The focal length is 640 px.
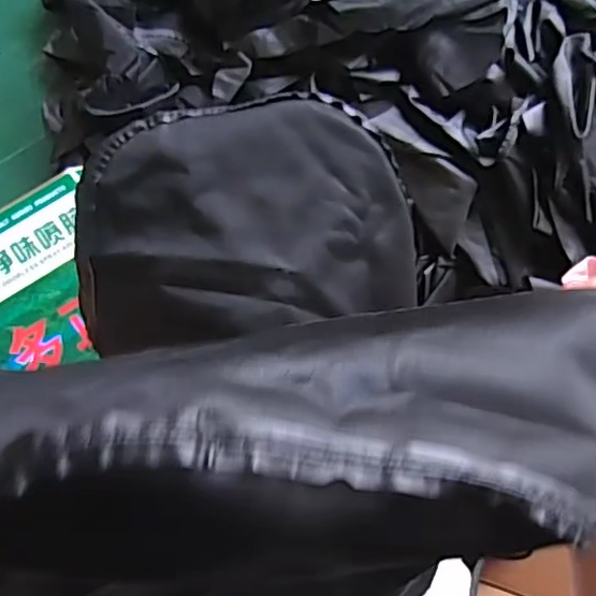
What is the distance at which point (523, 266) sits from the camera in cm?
84.8

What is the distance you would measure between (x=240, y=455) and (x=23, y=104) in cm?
91.1

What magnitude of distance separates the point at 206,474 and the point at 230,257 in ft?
0.809

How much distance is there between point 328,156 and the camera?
1.277ft

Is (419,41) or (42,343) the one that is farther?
(419,41)

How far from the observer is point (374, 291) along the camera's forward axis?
0.402 meters

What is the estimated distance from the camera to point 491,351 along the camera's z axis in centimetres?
19.1

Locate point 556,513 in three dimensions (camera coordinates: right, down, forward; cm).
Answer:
(6.6, 5.5, 15.9)

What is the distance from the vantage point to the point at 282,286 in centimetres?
37.8

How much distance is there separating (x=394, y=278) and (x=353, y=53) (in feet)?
1.807

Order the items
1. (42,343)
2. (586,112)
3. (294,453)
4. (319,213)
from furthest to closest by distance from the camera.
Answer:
(586,112) > (42,343) > (319,213) > (294,453)

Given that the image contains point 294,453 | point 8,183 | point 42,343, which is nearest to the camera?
point 294,453

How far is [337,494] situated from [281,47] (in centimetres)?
81.8

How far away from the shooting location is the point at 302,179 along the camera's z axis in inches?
15.24

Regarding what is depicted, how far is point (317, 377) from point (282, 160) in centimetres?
23.9

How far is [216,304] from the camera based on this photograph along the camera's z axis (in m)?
0.377

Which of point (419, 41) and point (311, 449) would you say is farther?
point (419, 41)

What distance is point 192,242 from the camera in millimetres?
383

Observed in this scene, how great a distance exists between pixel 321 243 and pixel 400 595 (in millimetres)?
224

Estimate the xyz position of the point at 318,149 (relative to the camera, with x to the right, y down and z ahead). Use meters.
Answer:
(0.012, -0.085, 0.388)

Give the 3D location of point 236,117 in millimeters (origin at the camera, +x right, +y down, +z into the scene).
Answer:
(-36, -103, 387)

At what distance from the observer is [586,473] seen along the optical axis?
173 mm

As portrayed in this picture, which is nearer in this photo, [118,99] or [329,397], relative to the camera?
[329,397]
